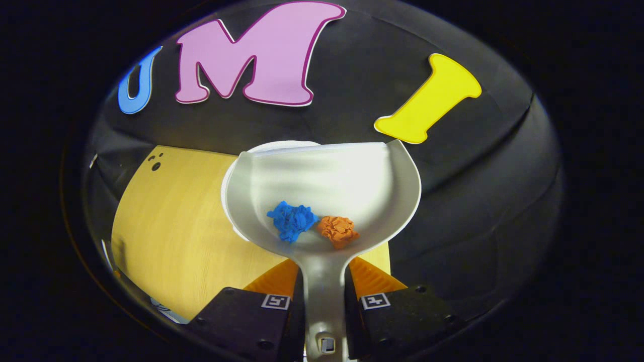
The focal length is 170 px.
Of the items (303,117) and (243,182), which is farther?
(303,117)

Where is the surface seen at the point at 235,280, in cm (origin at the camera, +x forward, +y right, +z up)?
(22.2, -16.9, -21.0)

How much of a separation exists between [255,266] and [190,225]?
0.183 metres

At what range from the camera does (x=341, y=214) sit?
0.164 m

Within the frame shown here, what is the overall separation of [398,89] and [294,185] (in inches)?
9.53

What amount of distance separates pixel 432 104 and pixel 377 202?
0.797 feet

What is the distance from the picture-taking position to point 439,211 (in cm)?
49.2

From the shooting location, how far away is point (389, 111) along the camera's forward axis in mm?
250

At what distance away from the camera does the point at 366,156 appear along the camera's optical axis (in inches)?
6.99

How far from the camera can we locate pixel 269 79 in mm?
208

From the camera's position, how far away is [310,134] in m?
0.339

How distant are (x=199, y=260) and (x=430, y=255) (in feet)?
2.633

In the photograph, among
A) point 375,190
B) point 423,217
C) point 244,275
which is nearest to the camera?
point 375,190

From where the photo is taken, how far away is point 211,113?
261 mm

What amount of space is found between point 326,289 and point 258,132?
36.4 cm

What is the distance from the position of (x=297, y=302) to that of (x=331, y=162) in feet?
0.514

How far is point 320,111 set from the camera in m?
0.276

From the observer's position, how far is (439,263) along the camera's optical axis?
47.8 centimetres

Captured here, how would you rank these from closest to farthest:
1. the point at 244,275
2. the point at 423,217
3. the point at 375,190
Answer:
the point at 375,190 → the point at 244,275 → the point at 423,217

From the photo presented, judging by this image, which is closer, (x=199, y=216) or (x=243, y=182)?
(x=243, y=182)

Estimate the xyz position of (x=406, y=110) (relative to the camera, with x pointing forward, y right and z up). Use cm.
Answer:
(23.9, 15.6, 15.8)

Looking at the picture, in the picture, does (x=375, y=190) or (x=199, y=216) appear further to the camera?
(x=199, y=216)

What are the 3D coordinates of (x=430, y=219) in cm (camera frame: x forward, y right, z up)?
(52.4, 43.3, -15.7)
